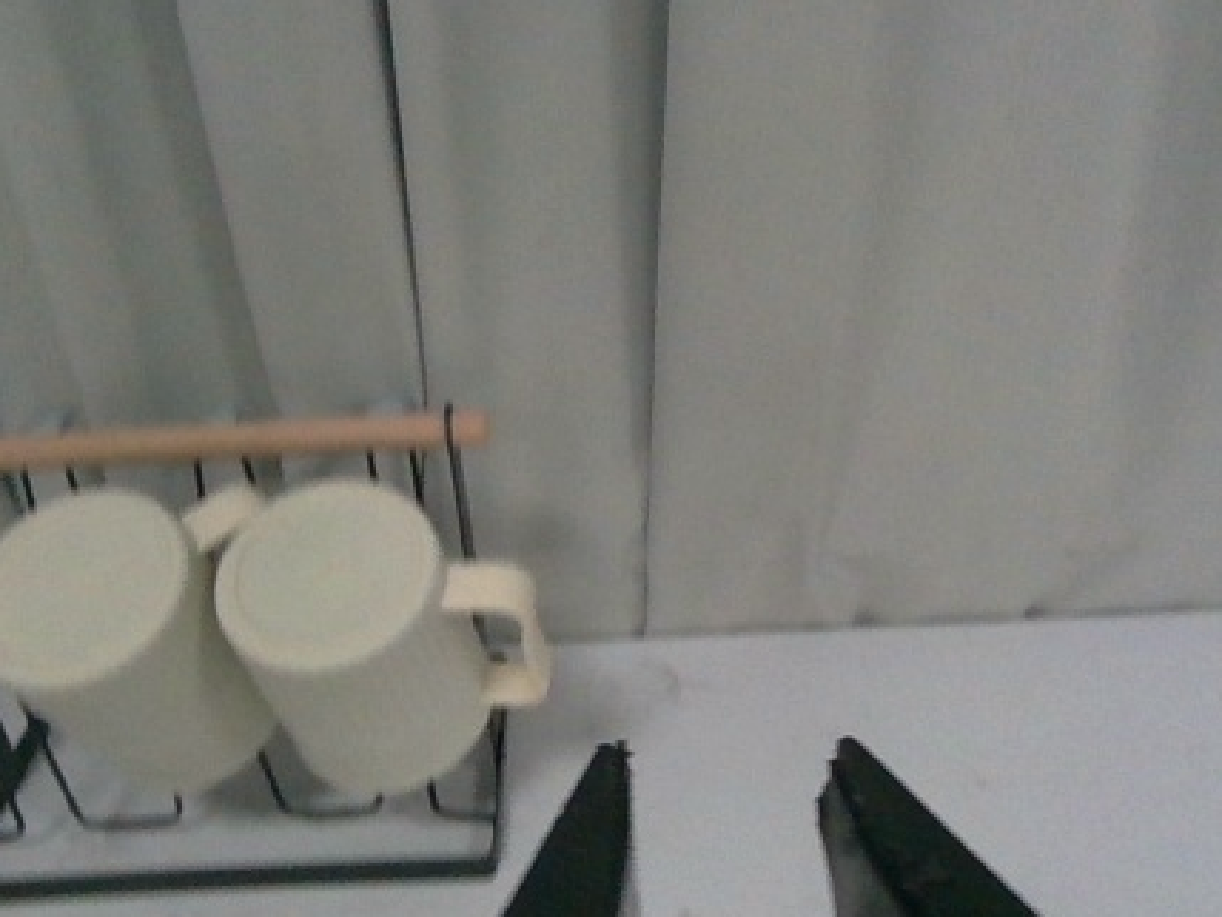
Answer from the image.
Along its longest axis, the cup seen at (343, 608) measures eleven centimetres.
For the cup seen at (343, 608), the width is eight centimetres.
